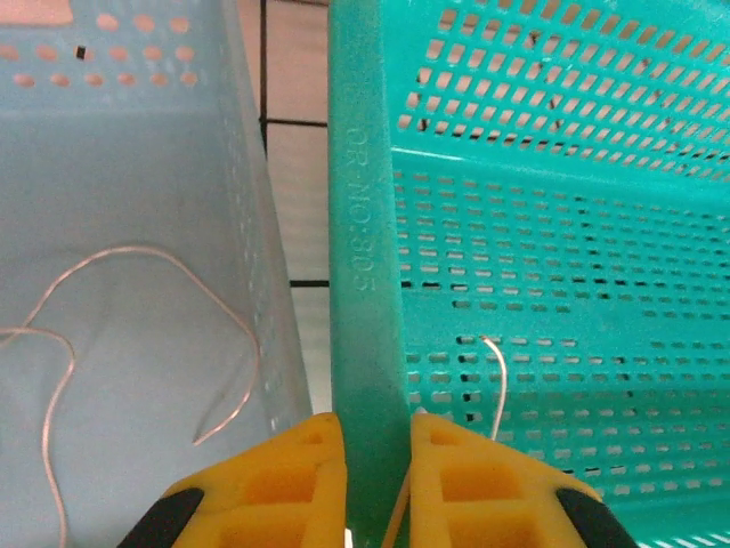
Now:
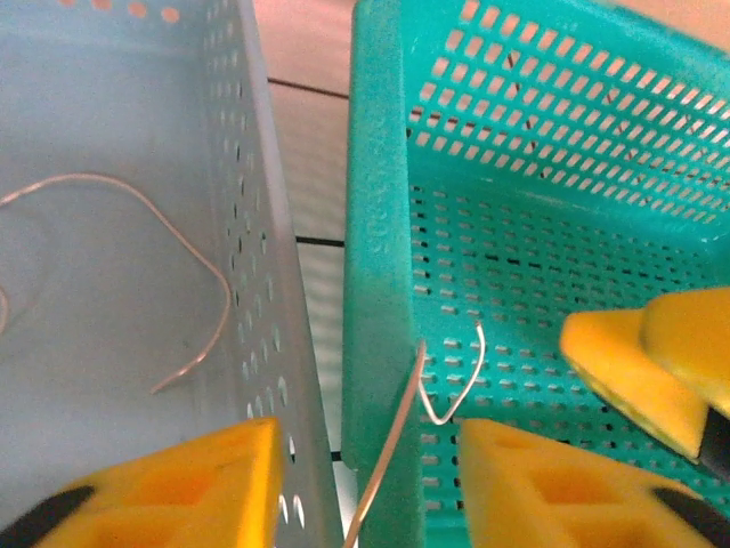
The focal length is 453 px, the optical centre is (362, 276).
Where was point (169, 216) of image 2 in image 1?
[200, 276]
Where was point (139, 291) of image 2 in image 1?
[178, 351]
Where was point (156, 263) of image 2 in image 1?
[191, 322]
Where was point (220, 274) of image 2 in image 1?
[249, 328]
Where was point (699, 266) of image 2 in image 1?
out of view
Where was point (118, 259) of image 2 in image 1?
[158, 322]
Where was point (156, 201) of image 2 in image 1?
[188, 262]
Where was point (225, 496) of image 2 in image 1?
on the gripper
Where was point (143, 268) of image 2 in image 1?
[180, 329]
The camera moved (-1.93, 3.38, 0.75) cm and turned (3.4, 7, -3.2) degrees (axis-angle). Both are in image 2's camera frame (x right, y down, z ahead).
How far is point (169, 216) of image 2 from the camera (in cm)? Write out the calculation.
Match in image 1: (200, 276)
Lens distortion: small
Without the rotation = (200, 276) rotated by (-3.4, -7, 3.2) degrees = (134, 293)
Shift in y = 293 - 216 = 77 px
Pixels from centre = 293 - 276 = 17 px
Depth = (focal length × move down - pixels from centre × move ahead) / shift = (453 × 3.38 - 17 × 0.75) / 77 = (1531.14 - 12.75) / 77 = 1518.39 / 77 = 19.7 cm
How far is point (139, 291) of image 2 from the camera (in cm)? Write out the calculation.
Match in image 1: (178, 351)
Lens distortion: small
Without the rotation = (178, 351) rotated by (-3.4, -7, 3.2) degrees = (102, 372)
Shift in y = 372 - 291 = 81 px
Pixels from centre = 372 - 276 = 96 px
Depth = (focal length × move down - pixels from centre × move ahead) / shift = (453 × 3.38 - 96 × 0.75) / 81 = (1531.14 - 72) / 81 = 1459.14 / 81 = 18.0 cm
